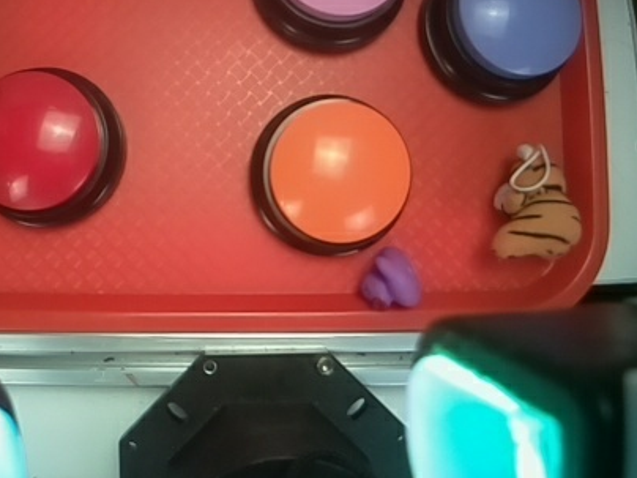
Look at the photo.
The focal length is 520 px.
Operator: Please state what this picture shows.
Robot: The picture shows a tray holding several round, coloured push buttons and two small toys, with parts of a gripper visible at the lower edge.
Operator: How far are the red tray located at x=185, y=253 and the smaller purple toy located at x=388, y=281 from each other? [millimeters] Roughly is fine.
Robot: about 113 mm
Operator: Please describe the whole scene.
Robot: Several domed buttons with dark bases are arranged on a textured tray, viewed from above. A small striped figure with a white loop of cord lies near the right side of the tray, and another small toy lies near its lower rim. In the foreground are a black mounted fixture and blurred gripper parts with a bright turquoise surface.
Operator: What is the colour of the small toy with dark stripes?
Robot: Tan or light orange-brown
